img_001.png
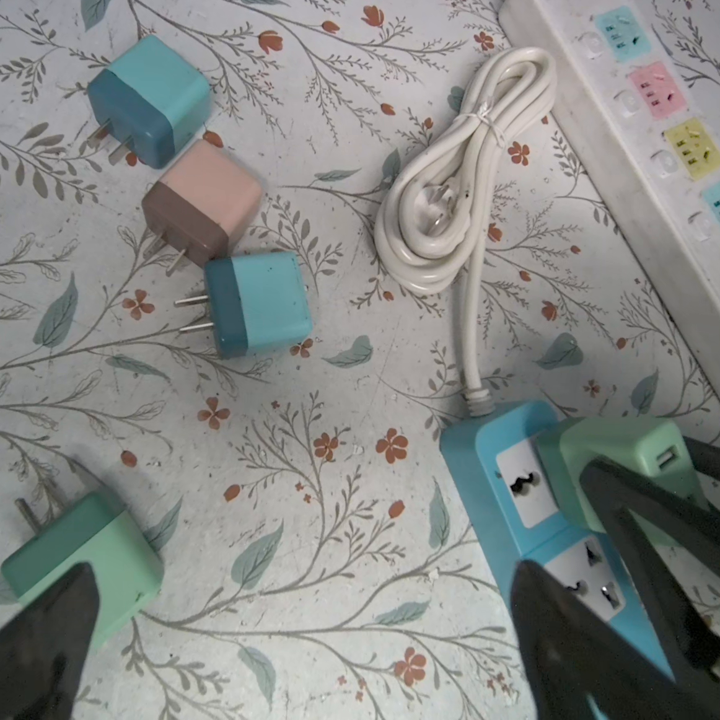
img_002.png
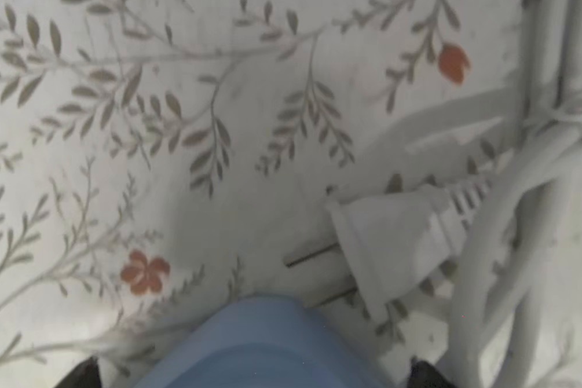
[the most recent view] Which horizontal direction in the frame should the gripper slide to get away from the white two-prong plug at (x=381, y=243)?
left
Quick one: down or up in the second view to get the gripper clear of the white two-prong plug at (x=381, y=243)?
down
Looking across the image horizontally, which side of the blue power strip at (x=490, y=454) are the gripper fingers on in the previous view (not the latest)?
left
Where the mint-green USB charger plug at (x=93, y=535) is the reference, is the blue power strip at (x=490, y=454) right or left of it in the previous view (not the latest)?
right
